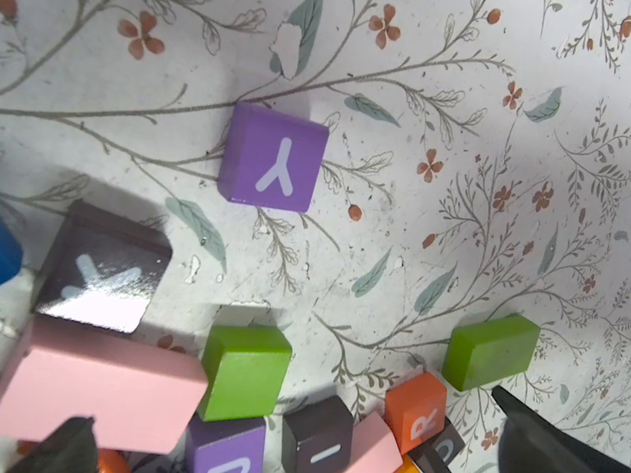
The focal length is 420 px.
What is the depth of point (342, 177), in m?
0.170
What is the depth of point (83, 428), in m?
0.082
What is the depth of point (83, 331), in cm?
13.7
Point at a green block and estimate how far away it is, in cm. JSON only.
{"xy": [491, 350], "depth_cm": 23.2}
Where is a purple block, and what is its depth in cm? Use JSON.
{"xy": [276, 145], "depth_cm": 13.5}
